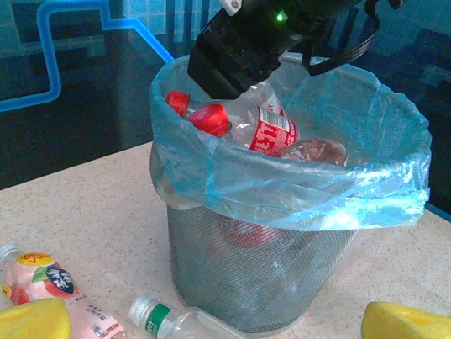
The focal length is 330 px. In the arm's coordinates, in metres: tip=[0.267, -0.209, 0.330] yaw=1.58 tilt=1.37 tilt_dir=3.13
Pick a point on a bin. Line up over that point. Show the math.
Bin: pixel (264, 271)
Spot straight below the gripper: below the image
Gap right in the image ~ 0.068 m
Gap up in the image ~ 0.157 m
Image right, in the arm's axes = (cos(yaw), sin(yaw)) = (cos(1.58), sin(1.58)) = (-0.009, 1.000)
Image up, in the arm's axes = (-sin(yaw), cos(yaw)) = (-1.000, -0.009)
Move = gap right * image right + gap up * image up = 0.068 * (-0.009, 1.000) + 0.157 * (-1.000, -0.009) = (-0.158, 0.067) m
Target = tip + move = (0.267, -0.209) + (-0.158, 0.067) = (0.109, -0.142) m
Length of the move = sqrt((-0.158)**2 + 0.067**2) = 0.172 m
Lined up before moving (within 0.02 m)? 0.172 >= 0.02, so no
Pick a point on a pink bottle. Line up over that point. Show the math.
Pink bottle: pixel (91, 323)
Spot straight below the gripper: below the image
Gap right in the image ~ -0.106 m
Gap up in the image ~ 0.138 m
Image right, in the arm's axes = (cos(yaw), sin(yaw)) = (cos(1.58), sin(1.58)) = (-0.009, 1.000)
Image up, in the arm's axes = (-sin(yaw), cos(yaw)) = (-1.000, -0.009)
Move = gap right * image right + gap up * image up = -0.106 * (-0.009, 1.000) + 0.138 * (-1.000, -0.009) = (-0.137, -0.107) m
Target = tip + move = (0.267, -0.209) + (-0.137, -0.107) = (0.130, -0.316) m
Length of the move = sqrt((-0.137)**2 + (-0.107)**2) = 0.174 m
Lined up before moving (within 0.02 m)? 0.174 >= 0.02, so no
